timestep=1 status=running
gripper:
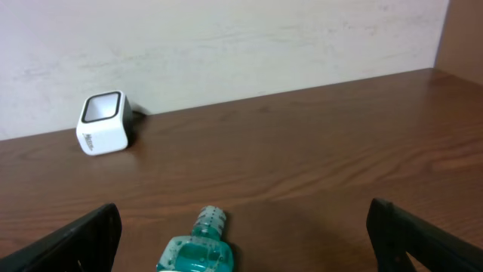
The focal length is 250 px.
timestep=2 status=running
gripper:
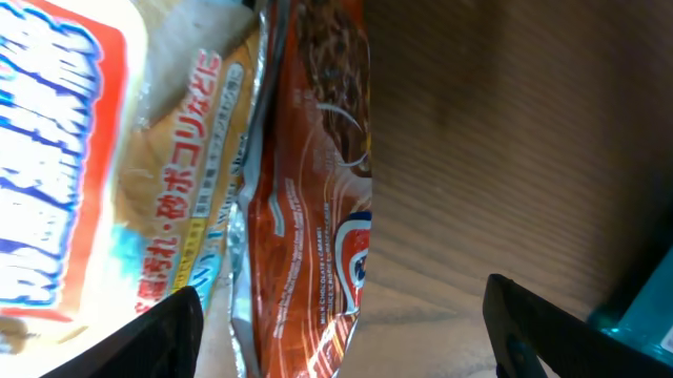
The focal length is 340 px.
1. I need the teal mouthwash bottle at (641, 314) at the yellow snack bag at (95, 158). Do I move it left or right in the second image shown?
left
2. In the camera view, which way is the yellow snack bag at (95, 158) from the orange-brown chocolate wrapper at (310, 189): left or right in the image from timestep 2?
left
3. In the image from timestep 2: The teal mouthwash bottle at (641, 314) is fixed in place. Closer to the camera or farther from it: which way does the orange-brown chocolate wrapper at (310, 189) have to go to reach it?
farther
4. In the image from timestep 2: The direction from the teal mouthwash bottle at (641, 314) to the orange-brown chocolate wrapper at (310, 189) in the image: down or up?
up
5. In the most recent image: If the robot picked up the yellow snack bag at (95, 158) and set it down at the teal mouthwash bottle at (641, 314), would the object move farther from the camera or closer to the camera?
farther
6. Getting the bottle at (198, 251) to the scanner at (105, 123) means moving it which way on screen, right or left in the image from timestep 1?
left
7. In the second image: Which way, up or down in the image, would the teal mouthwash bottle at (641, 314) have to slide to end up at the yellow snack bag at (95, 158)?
up
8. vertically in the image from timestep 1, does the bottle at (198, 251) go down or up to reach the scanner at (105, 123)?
up
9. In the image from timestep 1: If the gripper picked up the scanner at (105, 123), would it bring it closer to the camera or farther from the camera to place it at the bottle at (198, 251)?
closer
